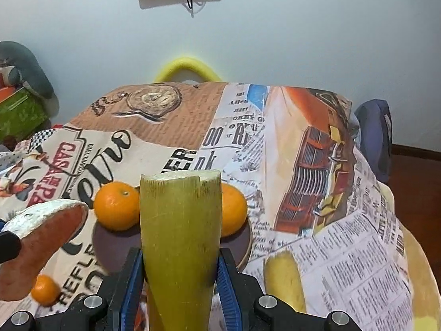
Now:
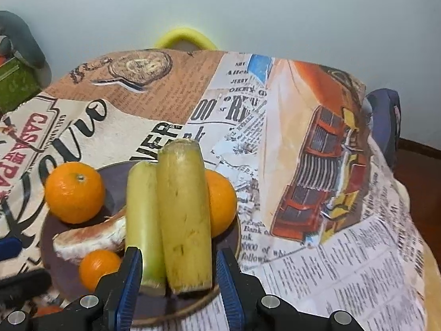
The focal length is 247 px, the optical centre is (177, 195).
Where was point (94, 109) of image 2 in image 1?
[119, 138]
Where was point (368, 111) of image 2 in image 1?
[355, 124]
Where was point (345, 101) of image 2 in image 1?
[332, 119]
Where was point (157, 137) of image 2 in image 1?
[177, 161]
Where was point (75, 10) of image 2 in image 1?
[80, 42]
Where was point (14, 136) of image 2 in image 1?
[46, 162]
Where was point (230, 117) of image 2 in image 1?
[236, 142]
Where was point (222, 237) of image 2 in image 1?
[236, 235]
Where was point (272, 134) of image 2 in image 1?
[270, 154]
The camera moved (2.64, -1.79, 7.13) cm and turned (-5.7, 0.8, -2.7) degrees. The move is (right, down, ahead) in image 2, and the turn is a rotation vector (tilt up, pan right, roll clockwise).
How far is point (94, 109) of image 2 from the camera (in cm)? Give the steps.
Match in image 1: (119, 138)
Lens distortion: too large to triangulate
Estimated depth ≈ 36.9 cm
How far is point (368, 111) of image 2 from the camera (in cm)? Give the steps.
Match in image 1: (355, 124)
Lens distortion: too large to triangulate
Estimated depth ≈ 43.7 cm
